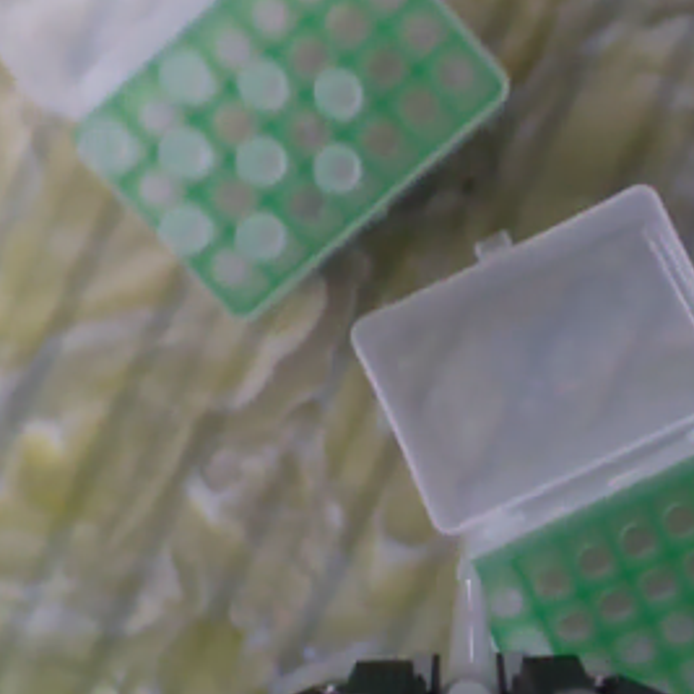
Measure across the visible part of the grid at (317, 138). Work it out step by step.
Real span ≈ 8.3 cm
Opposite edges: (205, 14), (381, 209)
Span in the image = √((381 - 205)² + (209 - 14)²) = 263 px
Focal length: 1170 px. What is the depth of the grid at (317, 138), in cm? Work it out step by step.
Depth = focal length × real span / span in the image = 1170 × 8.3 / 263 = 36.9 cm
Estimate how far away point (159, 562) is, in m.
0.539
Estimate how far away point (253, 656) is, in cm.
54.5
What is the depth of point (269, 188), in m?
0.382
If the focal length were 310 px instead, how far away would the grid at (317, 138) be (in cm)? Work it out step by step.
Depth = focal length × real span / span in the image = 310 × 8.3 / 263 = 9.8 cm
